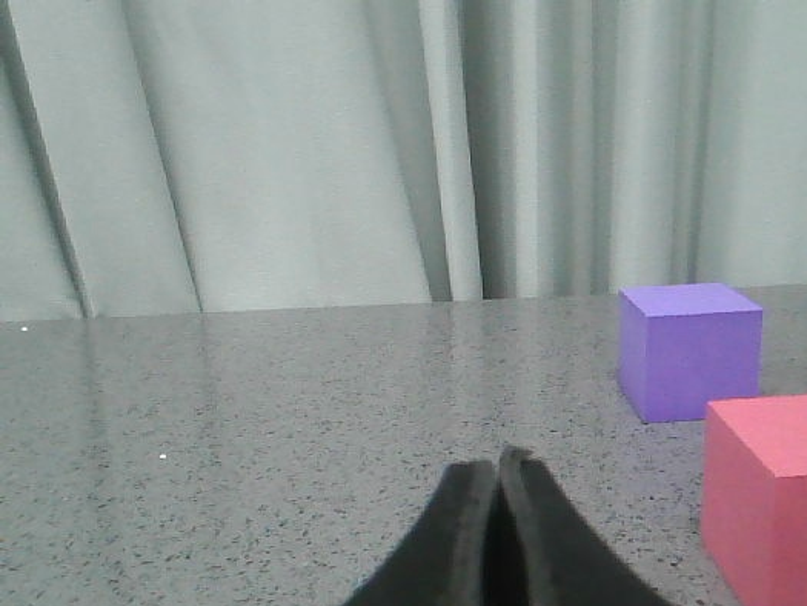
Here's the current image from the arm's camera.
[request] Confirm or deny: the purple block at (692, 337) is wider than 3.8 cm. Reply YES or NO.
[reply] YES
